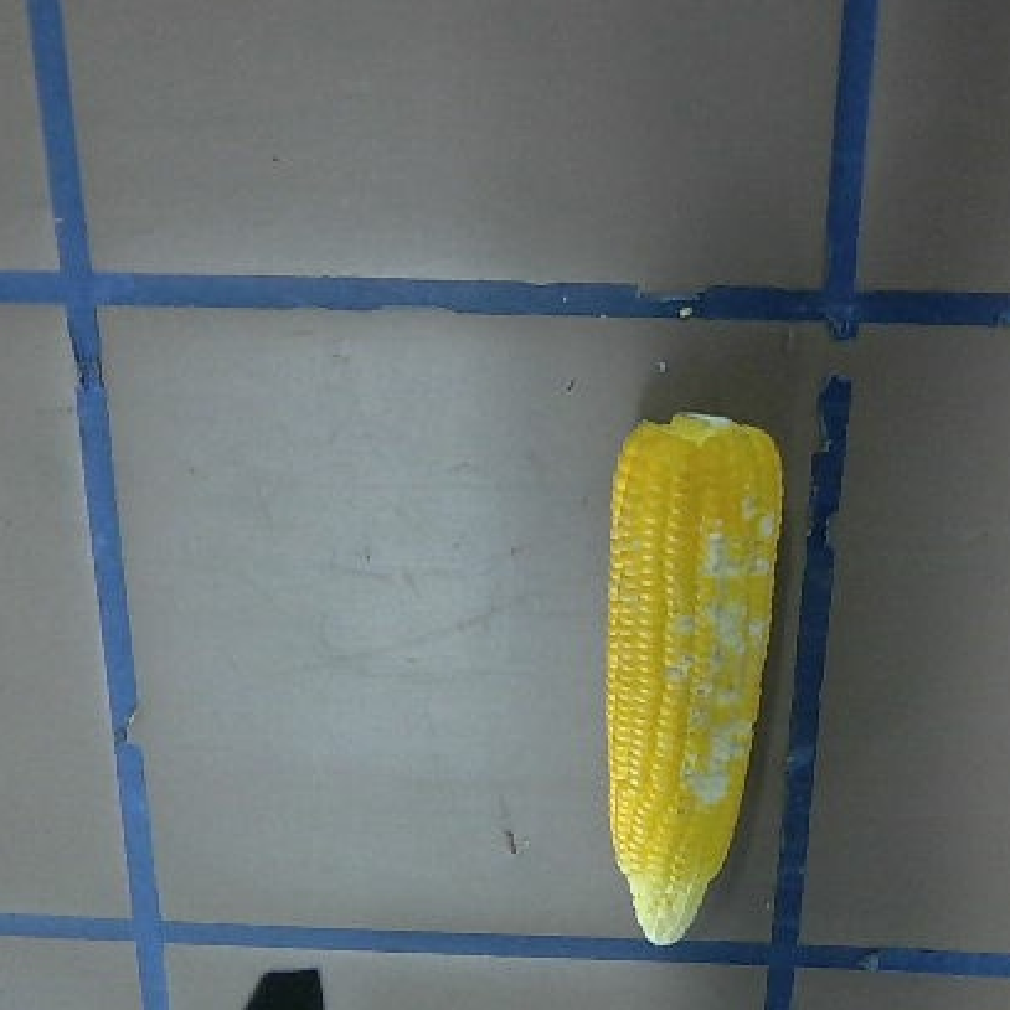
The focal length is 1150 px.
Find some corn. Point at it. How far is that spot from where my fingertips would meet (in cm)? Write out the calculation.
Where the fingertips would meet: pixel (666, 991), depth ≈ 16.0 cm
Corn: pixel (696, 527), depth ≈ 33.6 cm
Forward = object depth - fingertip depth = 33.6 - 16.0 = 17.6 cm
Right of the fingertips ≈ 2.2 cm
Down from the fingertips ≈ -7.2 cm
Straight-line distance = sqrt(forward^2 + right^2 + down^2) = sqrt(17.6^2 + 2.2^2 + (-7.2)^2) = 19.1 cm
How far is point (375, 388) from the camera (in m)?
0.37
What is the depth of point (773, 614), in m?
0.39
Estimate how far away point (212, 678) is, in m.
0.41
